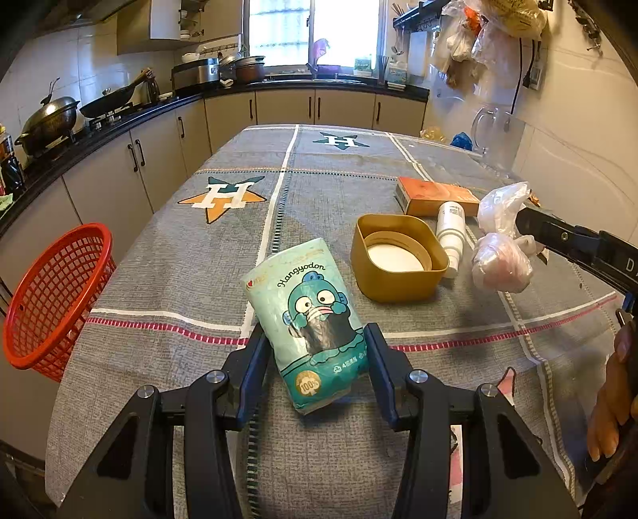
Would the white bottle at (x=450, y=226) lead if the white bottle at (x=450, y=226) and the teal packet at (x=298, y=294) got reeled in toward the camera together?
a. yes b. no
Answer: b
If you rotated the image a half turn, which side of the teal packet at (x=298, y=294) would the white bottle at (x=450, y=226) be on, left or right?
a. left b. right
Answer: a
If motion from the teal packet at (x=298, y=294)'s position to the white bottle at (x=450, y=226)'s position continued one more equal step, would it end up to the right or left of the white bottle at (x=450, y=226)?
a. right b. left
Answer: a
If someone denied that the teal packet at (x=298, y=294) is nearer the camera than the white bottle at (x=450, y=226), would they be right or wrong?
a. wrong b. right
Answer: a
